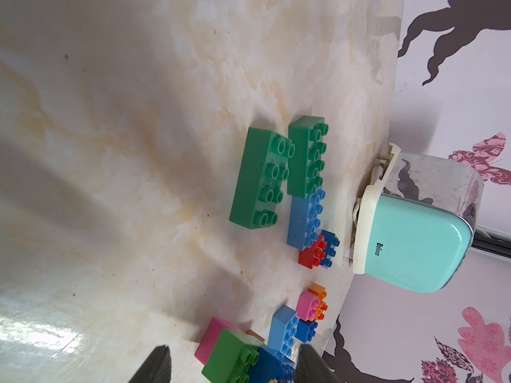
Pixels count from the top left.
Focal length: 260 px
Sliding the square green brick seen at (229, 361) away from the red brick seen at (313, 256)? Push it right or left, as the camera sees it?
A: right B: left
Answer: B
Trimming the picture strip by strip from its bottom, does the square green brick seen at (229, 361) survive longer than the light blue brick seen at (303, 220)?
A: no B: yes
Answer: A
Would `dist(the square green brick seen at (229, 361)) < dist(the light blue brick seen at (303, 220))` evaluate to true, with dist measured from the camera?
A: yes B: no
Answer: A
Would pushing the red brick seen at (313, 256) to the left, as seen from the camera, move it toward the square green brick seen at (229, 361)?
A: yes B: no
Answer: A
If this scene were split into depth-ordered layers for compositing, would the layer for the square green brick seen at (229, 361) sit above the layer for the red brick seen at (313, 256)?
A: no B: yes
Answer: B
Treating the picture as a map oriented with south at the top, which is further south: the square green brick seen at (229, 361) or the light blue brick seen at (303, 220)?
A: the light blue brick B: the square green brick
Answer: A
